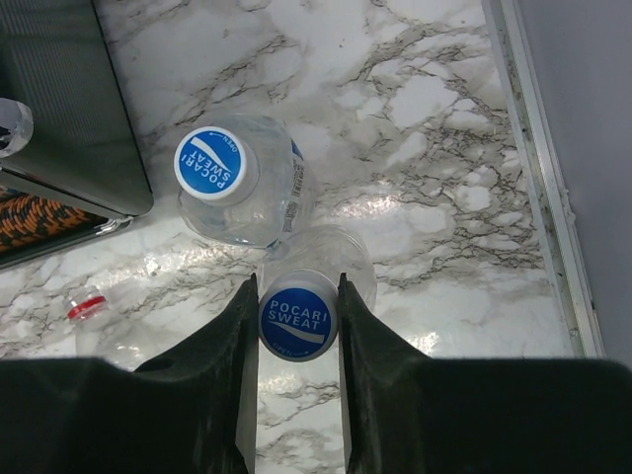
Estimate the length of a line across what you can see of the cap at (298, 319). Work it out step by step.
Real size ≈ 3.1 cm
Edges: (298, 270), (298, 360)
Size in the image = 360 - 270 = 90 px
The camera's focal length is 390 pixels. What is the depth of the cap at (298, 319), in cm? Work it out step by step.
Depth = focal length × real size / size in the image = 390 × 3.1 / 90 = 13.4 cm
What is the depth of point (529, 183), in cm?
33.2
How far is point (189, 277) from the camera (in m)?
0.35
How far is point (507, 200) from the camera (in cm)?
33.2
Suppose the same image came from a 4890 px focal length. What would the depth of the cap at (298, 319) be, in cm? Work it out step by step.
Depth = focal length × real size / size in the image = 4890 × 3.1 / 90 = 168.4 cm
